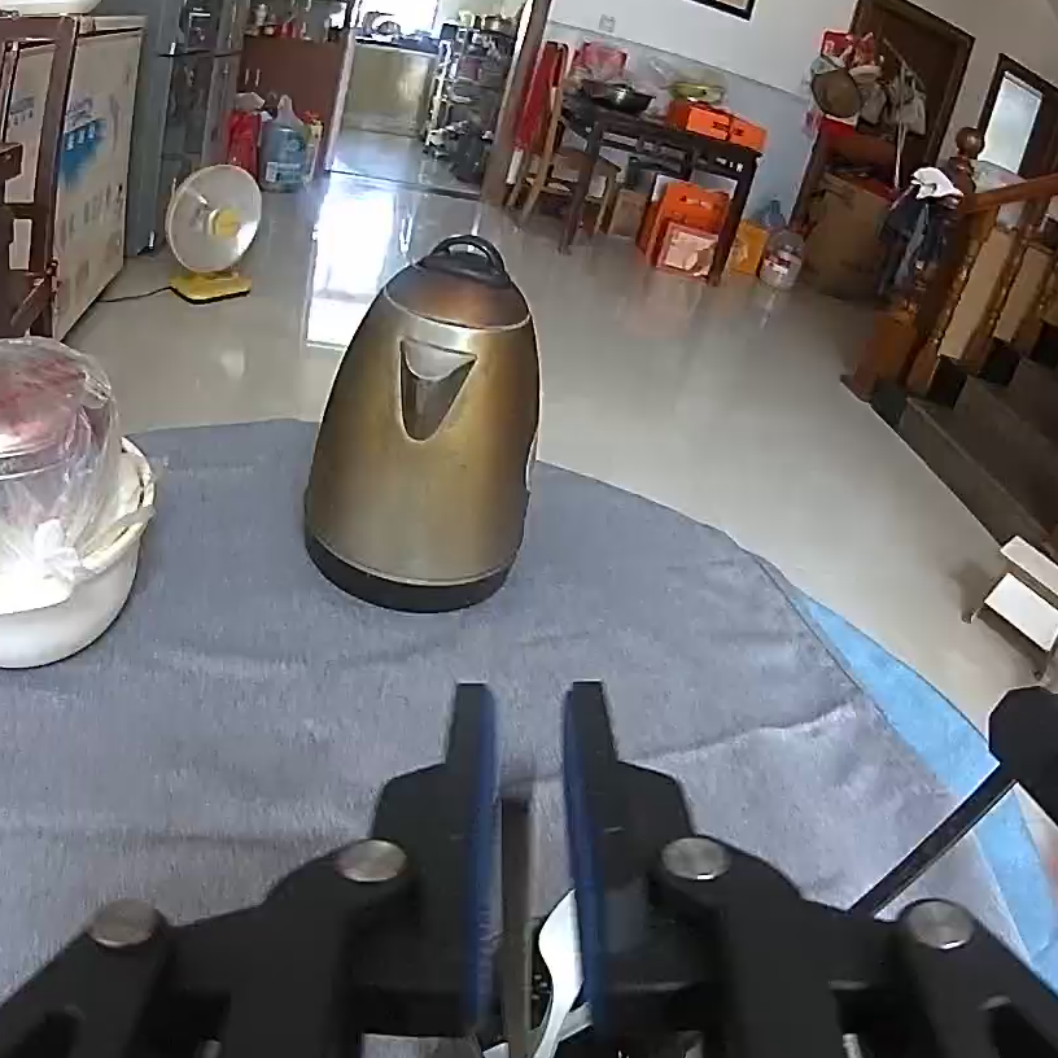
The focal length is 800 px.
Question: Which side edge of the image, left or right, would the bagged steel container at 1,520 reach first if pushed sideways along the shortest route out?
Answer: left

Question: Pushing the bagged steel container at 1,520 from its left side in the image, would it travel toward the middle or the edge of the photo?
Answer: the middle

